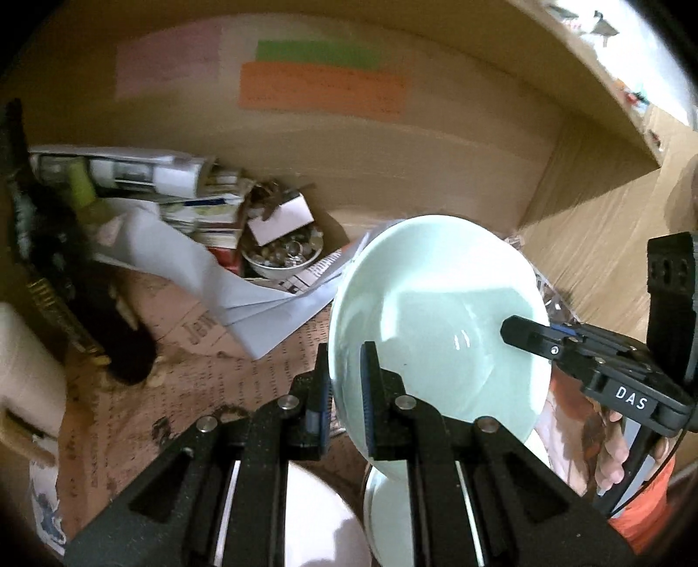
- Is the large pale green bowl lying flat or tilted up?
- The bowl is tilted up, with its inside facing the camera.
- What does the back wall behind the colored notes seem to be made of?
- It seems to be made of wood.
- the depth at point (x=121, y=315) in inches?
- 7.6 inches
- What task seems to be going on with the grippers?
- handling dishes
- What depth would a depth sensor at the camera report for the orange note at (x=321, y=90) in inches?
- 10.9 inches
